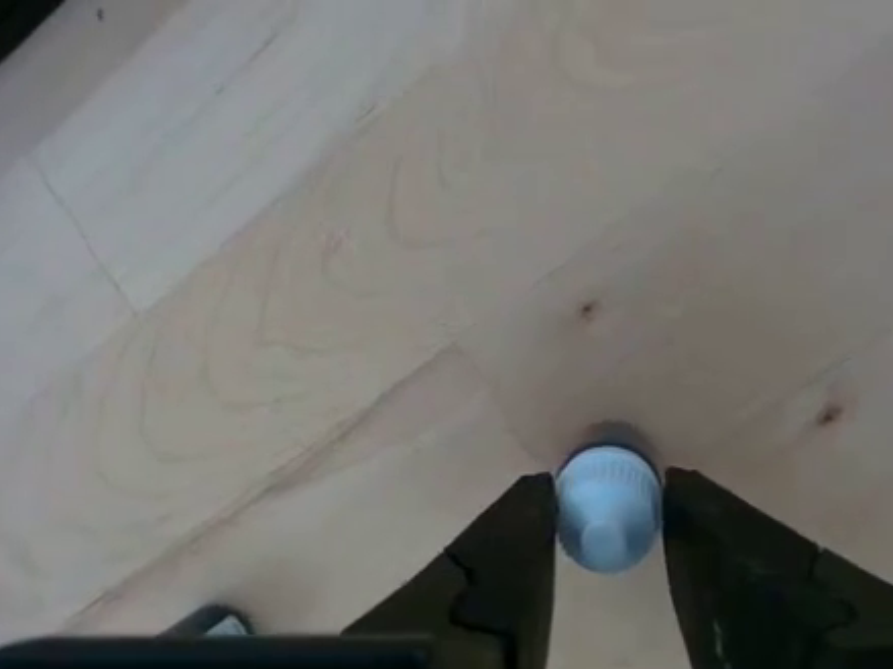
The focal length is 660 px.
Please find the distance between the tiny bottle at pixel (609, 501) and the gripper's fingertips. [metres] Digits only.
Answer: 0.013
